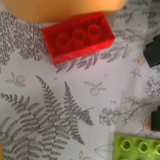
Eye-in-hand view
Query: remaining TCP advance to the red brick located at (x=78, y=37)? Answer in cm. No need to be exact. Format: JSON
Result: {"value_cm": 11}
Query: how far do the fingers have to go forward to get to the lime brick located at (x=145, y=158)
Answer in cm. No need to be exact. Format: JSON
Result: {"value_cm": 4}
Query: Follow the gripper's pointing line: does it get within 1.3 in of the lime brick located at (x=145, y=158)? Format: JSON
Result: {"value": false}
